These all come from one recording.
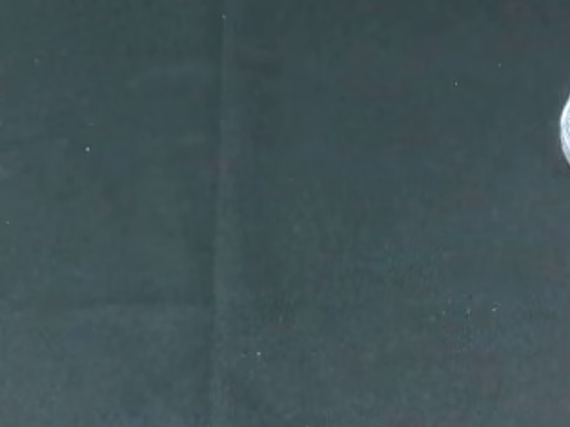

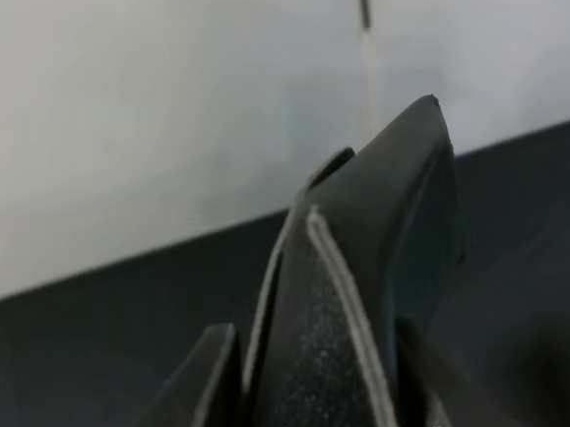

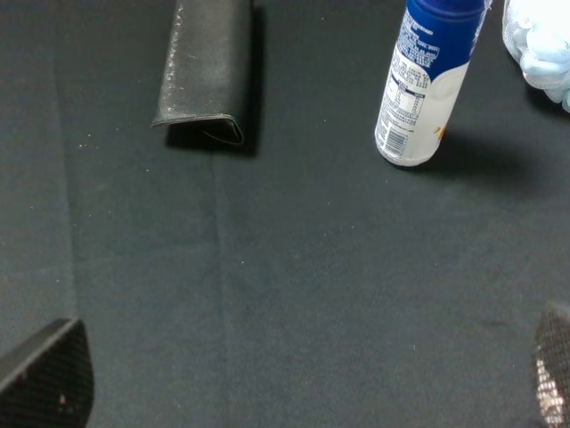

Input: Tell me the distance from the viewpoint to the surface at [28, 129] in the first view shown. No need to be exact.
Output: About 44 centimetres
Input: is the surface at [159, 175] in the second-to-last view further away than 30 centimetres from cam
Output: Yes
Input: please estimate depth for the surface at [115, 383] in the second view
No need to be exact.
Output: About 42 centimetres
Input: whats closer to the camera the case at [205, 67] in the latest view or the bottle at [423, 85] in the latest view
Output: The bottle
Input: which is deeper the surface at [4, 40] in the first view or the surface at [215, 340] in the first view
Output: The surface at [4, 40] in the first view
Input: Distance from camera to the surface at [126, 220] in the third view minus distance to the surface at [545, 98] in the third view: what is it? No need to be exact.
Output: About -6 centimetres
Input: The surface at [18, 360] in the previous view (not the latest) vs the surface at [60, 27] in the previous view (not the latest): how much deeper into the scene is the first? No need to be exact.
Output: About 10 centimetres
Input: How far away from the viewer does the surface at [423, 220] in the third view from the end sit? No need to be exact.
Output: About 42 centimetres
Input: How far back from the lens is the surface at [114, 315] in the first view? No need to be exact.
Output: About 39 centimetres
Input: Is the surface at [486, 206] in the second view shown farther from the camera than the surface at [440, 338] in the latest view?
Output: Yes
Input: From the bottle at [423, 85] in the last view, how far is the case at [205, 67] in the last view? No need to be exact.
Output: About 18 centimetres
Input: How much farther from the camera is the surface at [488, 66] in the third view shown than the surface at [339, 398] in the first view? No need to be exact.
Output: 11 centimetres
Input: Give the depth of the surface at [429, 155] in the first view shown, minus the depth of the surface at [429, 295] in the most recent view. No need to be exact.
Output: 6 centimetres
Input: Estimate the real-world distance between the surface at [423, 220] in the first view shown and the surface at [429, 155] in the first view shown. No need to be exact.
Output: About 3 centimetres
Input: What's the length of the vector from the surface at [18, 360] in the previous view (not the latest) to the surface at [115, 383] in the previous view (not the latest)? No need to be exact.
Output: About 8 centimetres
